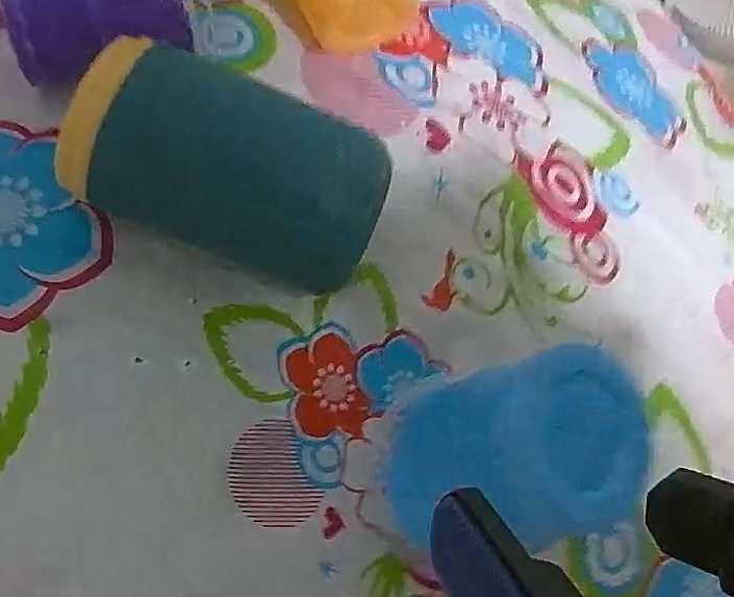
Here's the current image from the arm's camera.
Prompt: Which of the surface at (661, 112) or the surface at (655, 403) is the shorter distance from the camera?
Response: The surface at (655, 403) is in front.

Prompt: Find the flowered worktop and give the pixel.
Response: (79, 396)

Prompt: i need the depth for the teal cup @ (237, 170)
Response: Maybe 20.0 centimetres.

Prompt: What's the additional depth of the surface at (407, 241) compared with the surface at (157, 345)?
Response: Roughly 5.3 centimetres.

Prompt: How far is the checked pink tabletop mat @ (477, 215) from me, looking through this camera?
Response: I don't see the checked pink tabletop mat anywhere in the frame.

Prompt: blue cup visible? Answer yes or no.
Response: yes

